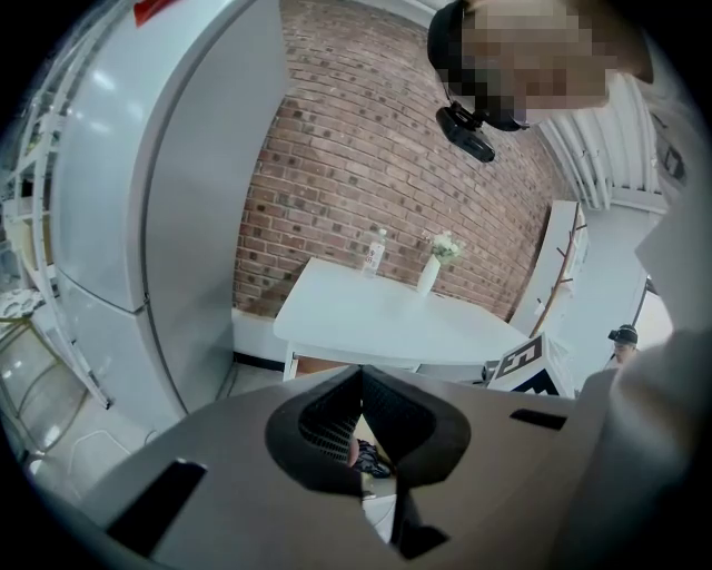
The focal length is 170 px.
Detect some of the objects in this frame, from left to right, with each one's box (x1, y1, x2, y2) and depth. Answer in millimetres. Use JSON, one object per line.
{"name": "clear plastic bottle", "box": [362, 228, 387, 277], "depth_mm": 730}
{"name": "white flower vase", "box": [416, 255, 441, 296], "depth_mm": 770}

